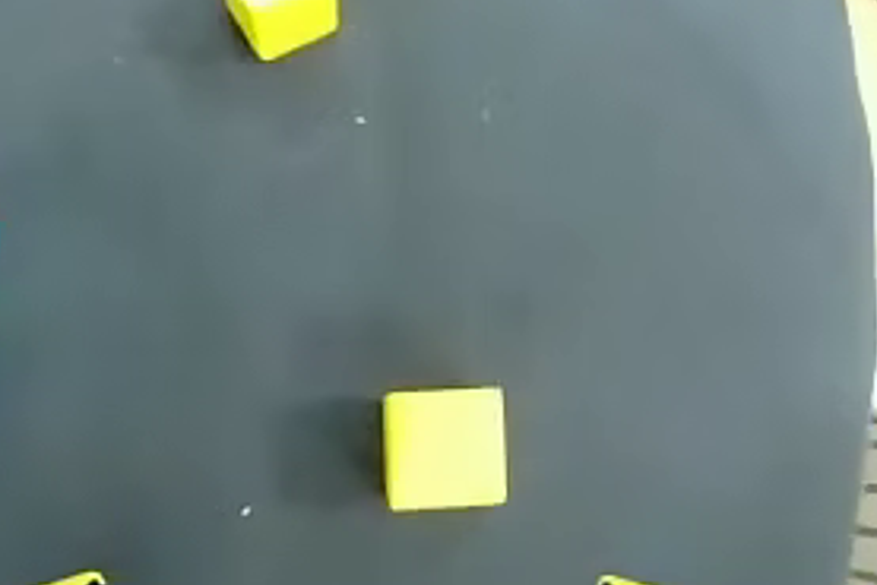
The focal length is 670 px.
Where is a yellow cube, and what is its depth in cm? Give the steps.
Position in the image: (441, 450)
Endpoints: (441, 391), (447, 511)
Size in the image = √((447 − 441)² + (511 − 391)²) = 120 px
Real size ≈ 3.1 cm
Depth = focal length × real size ÷ size in the image = 670 × 3.1 ÷ 120 = 17.3 cm
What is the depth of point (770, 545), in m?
0.192
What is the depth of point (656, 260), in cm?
20.6
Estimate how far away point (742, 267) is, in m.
0.206
